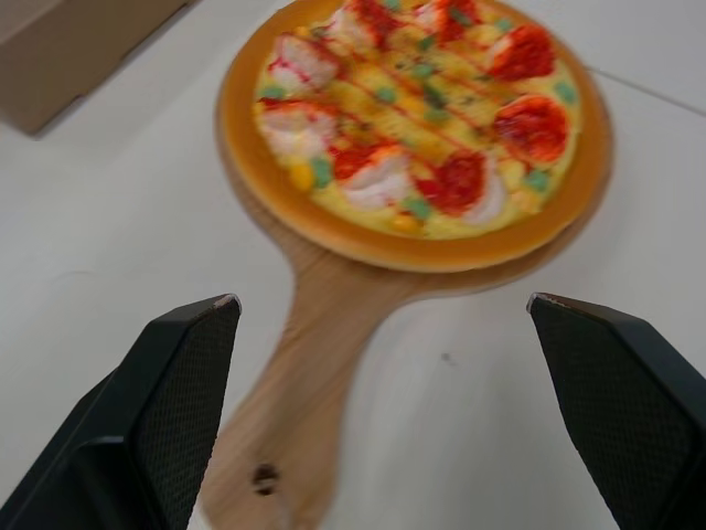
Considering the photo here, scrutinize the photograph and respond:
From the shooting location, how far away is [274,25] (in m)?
0.212

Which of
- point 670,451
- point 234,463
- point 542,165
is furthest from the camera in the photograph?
point 542,165

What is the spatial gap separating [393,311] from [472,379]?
40 millimetres

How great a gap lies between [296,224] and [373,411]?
7.7 centimetres

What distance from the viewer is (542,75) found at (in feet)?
0.680

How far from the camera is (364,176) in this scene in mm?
171

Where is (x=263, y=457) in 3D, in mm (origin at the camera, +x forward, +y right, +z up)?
(147, -31, -65)

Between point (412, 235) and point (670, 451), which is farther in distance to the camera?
point (412, 235)

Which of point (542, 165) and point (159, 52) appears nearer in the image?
point (542, 165)

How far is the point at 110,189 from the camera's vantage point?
7.79 inches

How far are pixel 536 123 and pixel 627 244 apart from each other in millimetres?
68

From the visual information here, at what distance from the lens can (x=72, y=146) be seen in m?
0.207

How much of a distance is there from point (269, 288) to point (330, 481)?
0.077m

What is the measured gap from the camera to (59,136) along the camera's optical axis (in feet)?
0.688

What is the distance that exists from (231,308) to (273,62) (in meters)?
0.147

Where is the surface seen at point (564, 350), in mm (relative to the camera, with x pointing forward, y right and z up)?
(89, 44, -17)

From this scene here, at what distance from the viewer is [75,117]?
215 mm

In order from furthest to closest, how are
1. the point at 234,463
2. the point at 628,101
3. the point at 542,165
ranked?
the point at 628,101
the point at 542,165
the point at 234,463

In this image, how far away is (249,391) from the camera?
0.160 m

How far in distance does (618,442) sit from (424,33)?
205mm

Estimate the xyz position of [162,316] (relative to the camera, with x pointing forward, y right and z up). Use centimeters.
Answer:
(8.0, -3.5, -0.9)

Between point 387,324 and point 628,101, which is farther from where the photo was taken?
point 628,101

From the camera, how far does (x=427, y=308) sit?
176 millimetres
